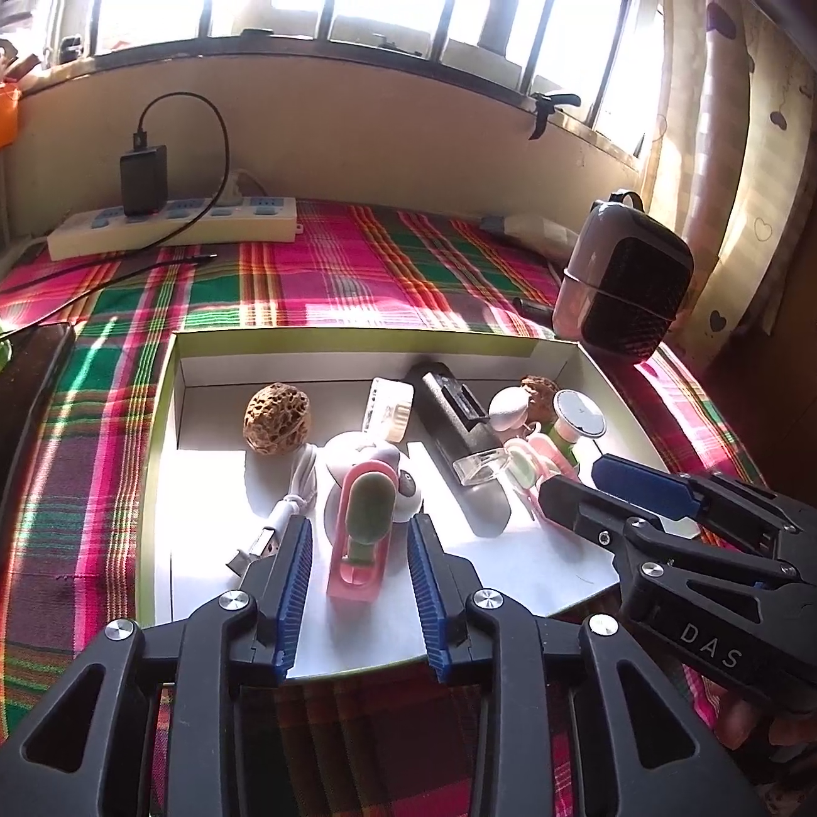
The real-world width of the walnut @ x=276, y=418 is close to 3cm.
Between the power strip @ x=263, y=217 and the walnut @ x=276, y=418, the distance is 25cm.
